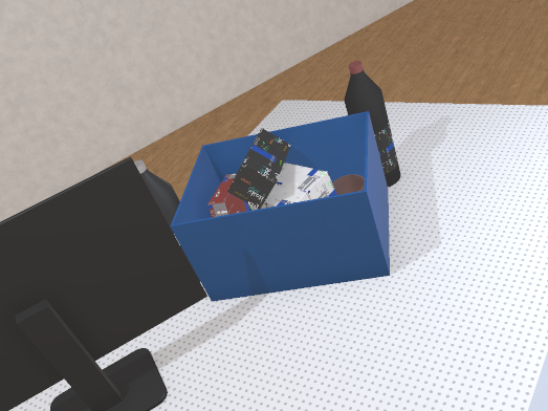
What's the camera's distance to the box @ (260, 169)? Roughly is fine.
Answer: Roughly 49 in
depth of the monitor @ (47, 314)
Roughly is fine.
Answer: Roughly 42 in
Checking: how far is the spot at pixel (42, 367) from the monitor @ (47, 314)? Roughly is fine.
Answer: Roughly 5 in
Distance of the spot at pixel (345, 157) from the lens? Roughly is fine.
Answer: Roughly 57 in
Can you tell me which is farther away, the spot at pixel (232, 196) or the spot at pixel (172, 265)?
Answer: The spot at pixel (232, 196)
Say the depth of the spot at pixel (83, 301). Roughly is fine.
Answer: Roughly 44 in
